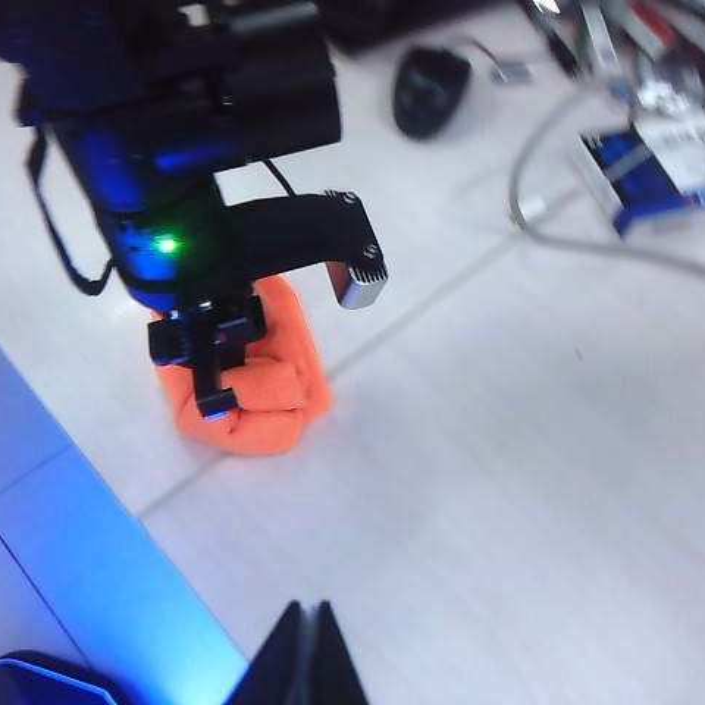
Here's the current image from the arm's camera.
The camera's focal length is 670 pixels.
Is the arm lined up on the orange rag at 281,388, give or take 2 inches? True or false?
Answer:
False
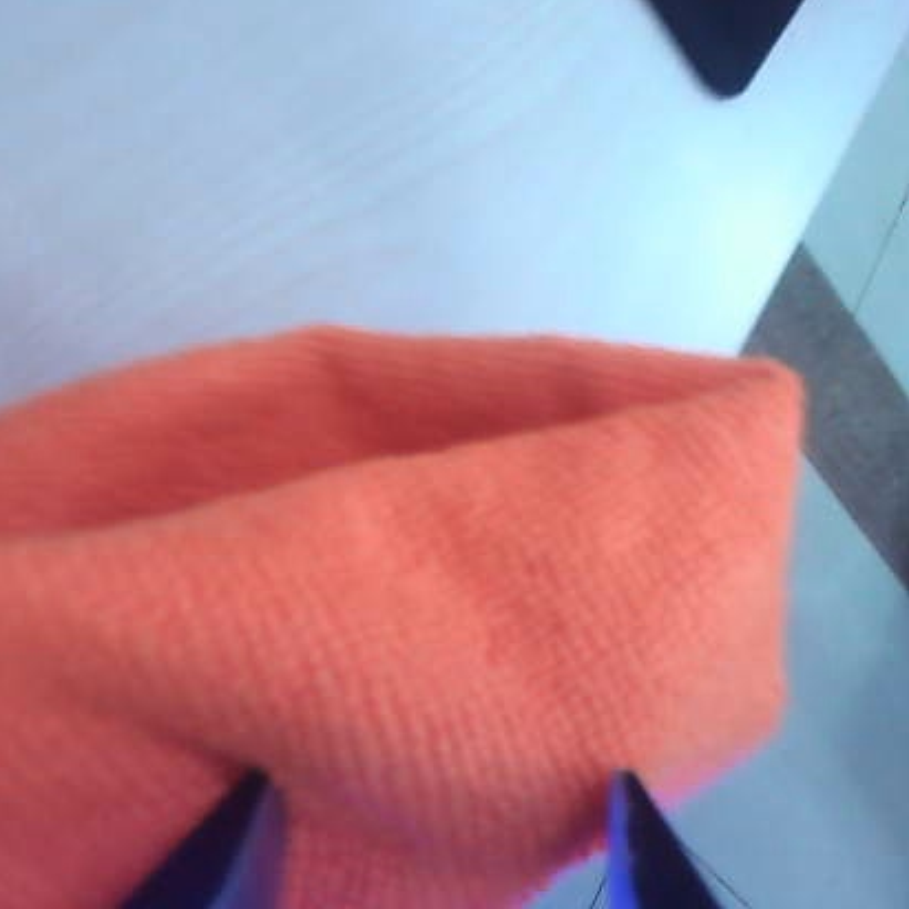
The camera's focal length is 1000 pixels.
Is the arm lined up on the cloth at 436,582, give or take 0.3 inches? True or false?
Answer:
False
